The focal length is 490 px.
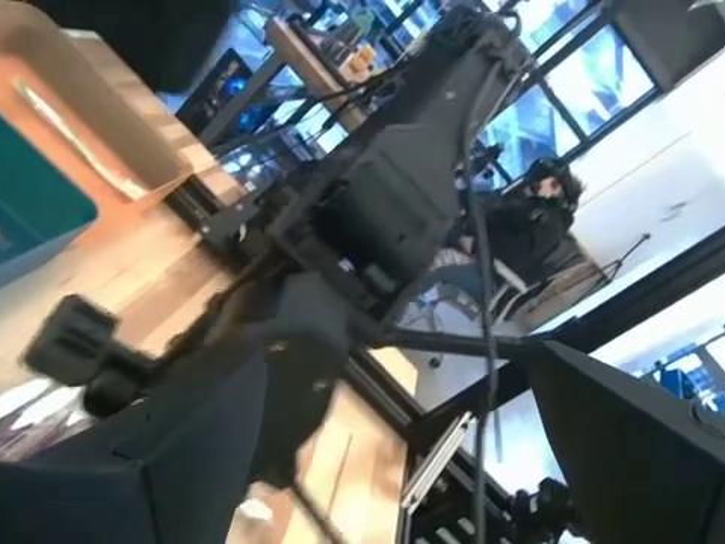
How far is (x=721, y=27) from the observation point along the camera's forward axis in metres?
3.704

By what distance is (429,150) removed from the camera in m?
0.283

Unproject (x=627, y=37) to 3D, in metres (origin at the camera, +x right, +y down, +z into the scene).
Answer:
(2.064, -1.828, 3.783)

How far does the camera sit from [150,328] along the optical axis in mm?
485

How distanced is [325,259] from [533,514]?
2.287ft

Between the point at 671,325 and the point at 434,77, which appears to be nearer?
the point at 434,77

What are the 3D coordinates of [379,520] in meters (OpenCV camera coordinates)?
(0.020, 0.291, 0.568)

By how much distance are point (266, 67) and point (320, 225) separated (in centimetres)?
172.5

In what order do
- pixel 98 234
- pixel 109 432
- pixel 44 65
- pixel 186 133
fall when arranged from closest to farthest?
pixel 109 432
pixel 98 234
pixel 44 65
pixel 186 133

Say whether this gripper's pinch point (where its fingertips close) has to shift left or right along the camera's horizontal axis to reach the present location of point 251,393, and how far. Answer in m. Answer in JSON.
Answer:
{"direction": "left", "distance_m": 0.031}

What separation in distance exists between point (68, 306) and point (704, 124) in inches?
184.49

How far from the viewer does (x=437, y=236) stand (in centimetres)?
26.5

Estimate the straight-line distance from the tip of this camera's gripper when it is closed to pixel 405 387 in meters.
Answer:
0.707

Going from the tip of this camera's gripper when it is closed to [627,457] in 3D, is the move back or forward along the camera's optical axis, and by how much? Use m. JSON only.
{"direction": "back", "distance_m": 0.035}

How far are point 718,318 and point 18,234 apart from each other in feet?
15.717

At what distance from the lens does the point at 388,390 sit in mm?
734

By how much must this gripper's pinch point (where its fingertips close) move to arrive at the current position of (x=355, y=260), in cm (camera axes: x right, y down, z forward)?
(-1.4, -2.6, 14.8)

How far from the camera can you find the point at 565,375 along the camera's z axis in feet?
0.300

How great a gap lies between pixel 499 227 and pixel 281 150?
1.313 m

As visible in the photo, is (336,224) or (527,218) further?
(527,218)

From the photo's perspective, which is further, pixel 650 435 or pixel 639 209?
pixel 639 209

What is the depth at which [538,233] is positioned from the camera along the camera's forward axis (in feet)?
6.786

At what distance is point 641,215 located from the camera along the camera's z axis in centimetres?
401.5

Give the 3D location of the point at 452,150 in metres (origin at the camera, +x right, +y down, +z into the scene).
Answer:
(0.055, -0.074, 0.298)

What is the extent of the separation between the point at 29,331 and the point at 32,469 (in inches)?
16.86

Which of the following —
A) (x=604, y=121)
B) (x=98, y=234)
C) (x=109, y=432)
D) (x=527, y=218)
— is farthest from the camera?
(x=604, y=121)

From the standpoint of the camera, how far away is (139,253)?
53.8 centimetres
